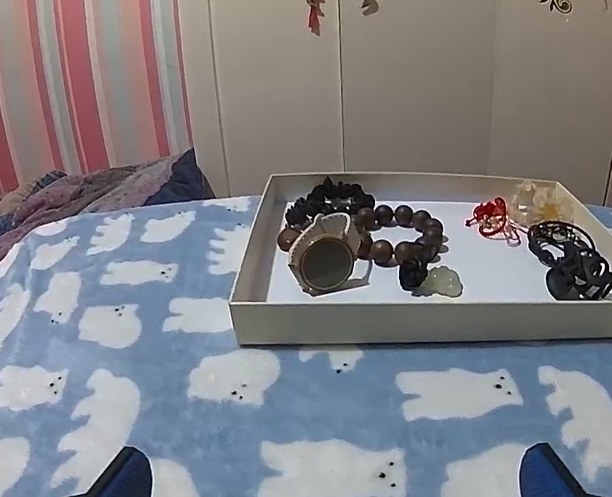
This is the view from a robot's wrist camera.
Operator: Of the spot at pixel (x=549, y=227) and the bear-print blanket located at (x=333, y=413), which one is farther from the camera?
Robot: Probably the spot at pixel (x=549, y=227).
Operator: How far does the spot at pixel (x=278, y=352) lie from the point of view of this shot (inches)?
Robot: It's 11.3 inches away.
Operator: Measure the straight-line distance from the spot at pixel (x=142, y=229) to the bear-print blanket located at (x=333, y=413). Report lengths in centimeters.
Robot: Looks like 31.3 centimeters.
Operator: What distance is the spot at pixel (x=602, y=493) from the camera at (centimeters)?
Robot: It's roughly 16.8 centimeters from the lens.
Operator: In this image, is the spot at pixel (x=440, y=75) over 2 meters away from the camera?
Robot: no
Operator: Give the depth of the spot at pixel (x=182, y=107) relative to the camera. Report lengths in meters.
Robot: Depth: 1.677 meters.
